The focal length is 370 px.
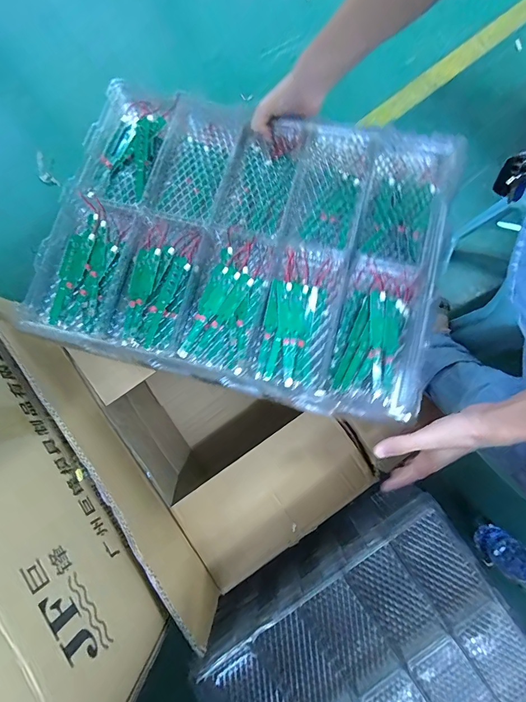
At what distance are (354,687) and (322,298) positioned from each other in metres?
0.710

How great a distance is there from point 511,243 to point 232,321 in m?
0.730

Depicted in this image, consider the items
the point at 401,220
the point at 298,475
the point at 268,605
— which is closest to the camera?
the point at 401,220

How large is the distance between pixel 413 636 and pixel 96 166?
3.207 feet

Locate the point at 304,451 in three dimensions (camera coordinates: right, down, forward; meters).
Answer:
(0.068, 0.163, 0.602)

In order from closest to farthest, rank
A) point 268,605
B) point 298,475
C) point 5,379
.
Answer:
point 5,379
point 298,475
point 268,605

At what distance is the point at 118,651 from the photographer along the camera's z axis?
0.365m

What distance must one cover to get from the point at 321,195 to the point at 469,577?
73.2 cm

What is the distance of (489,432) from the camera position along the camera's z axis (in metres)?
0.375

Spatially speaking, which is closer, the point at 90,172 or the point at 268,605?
the point at 90,172

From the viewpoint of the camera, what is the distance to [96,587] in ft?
1.284

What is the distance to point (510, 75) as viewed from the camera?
3.260 ft

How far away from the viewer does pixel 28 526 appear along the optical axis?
0.368 m

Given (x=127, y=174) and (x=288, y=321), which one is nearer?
(x=288, y=321)

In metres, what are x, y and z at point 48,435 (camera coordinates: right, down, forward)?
(-0.270, 0.106, 0.477)

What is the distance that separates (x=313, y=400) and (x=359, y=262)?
0.687ft

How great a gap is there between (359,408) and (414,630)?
1.655ft

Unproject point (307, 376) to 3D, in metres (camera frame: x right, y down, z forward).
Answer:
(0.061, 0.035, 0.502)

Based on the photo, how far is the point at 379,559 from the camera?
0.701 m

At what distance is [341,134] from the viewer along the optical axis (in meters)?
0.582

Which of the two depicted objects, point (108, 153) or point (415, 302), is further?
point (108, 153)

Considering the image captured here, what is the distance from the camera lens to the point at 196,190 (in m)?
0.572

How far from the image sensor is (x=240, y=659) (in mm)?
677
